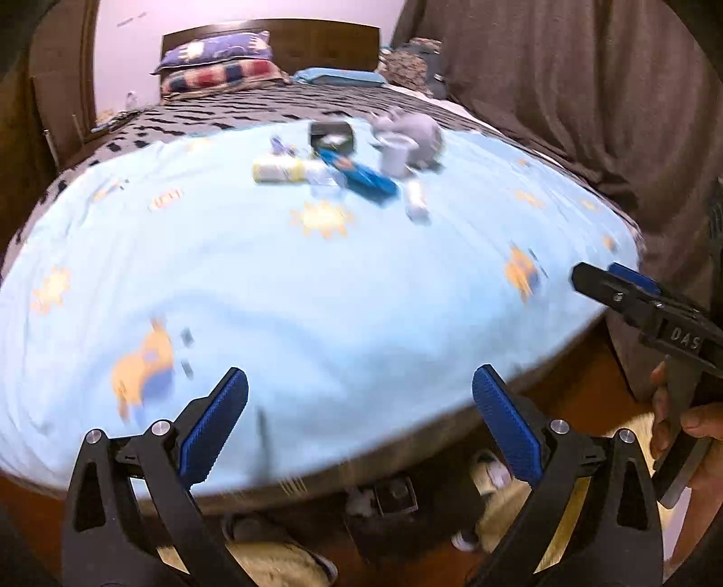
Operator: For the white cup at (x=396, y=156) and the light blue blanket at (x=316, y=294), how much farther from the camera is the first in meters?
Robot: 0.128
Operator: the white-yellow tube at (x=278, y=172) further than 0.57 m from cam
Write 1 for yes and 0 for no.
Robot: 0
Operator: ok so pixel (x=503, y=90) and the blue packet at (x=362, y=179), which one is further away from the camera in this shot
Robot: pixel (x=503, y=90)
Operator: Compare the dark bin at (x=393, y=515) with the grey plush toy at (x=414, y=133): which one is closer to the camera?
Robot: grey plush toy
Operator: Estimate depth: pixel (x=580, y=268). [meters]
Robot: 0.131
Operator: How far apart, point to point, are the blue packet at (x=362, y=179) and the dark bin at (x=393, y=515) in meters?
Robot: 0.568
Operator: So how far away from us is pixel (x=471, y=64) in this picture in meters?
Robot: 1.028
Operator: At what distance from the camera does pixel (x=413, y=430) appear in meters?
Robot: 0.163
